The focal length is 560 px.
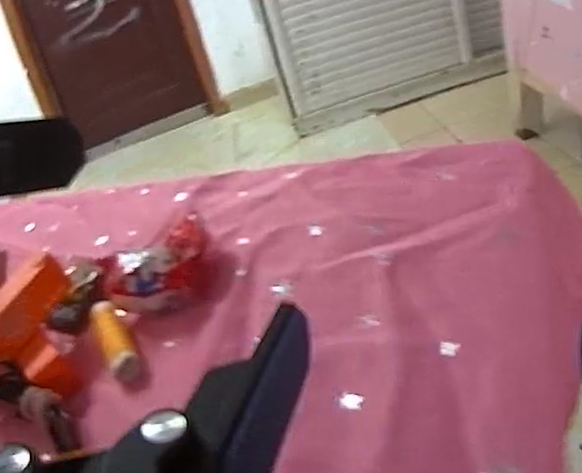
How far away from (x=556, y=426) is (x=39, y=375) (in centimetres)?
24.5

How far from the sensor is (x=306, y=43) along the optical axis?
201.7 cm

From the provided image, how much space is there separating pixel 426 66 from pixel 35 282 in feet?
6.820

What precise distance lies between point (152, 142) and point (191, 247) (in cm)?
250.0

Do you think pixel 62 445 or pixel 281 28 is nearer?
pixel 62 445

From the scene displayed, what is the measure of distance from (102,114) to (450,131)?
5.721ft

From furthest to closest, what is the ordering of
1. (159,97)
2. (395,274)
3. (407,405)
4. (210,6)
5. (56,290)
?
(159,97)
(210,6)
(56,290)
(395,274)
(407,405)

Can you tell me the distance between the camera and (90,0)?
7.836 ft

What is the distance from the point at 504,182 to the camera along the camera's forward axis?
305 mm

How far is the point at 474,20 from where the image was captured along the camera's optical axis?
6.753ft

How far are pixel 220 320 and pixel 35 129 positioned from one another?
0.584ft

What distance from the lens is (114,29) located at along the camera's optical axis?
2.477m

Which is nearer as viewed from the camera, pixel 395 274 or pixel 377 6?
pixel 395 274

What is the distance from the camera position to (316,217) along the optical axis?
340 millimetres

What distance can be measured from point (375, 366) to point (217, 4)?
2.492 m

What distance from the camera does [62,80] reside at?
256.0cm

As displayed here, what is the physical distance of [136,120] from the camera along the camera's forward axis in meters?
2.728

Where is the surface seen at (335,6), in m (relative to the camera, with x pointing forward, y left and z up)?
(1.957, -0.137, 0.847)

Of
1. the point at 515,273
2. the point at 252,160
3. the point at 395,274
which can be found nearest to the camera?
the point at 515,273

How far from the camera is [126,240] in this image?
0.393 m

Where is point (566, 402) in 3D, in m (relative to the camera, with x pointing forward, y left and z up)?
(0.198, -0.106, -0.070)

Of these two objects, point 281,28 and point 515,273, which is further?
point 281,28

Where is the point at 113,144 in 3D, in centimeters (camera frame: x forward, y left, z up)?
(276.4, 93.5, 44.2)
